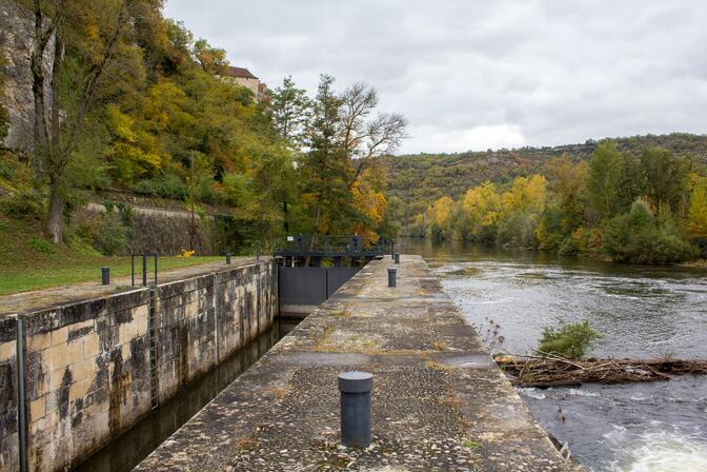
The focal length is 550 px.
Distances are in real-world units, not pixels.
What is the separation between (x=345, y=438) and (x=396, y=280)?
1159 centimetres

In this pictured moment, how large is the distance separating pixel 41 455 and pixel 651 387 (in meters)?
12.6

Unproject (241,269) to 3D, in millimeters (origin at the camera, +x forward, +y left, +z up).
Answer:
(19078, 3894, -1152)

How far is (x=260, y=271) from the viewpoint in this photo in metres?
21.8

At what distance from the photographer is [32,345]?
7.67 metres

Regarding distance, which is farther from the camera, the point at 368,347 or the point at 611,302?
the point at 611,302

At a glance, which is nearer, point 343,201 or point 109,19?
point 109,19

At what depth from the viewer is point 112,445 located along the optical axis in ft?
31.9

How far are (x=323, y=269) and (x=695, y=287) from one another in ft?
66.6

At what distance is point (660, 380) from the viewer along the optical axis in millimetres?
13391

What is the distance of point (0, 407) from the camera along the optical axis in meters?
6.93

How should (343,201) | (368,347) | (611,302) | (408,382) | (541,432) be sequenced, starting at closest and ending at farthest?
(541,432), (408,382), (368,347), (611,302), (343,201)

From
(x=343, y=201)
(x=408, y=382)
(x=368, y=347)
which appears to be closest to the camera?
(x=408, y=382)

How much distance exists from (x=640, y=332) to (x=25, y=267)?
19009mm

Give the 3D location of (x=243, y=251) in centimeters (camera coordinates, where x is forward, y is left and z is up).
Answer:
(3338, 668, -93)

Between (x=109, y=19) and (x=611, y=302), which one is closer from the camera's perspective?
(x=109, y=19)

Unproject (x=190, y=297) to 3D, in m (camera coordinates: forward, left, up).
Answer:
(14.00, 4.15, -1.57)

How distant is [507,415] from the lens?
4.71 m

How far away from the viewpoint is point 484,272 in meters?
38.7

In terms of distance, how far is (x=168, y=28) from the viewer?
4712 centimetres

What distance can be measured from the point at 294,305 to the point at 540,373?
14.2 meters

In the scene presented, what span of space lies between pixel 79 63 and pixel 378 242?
21.4 m

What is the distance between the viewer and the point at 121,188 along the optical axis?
2873cm
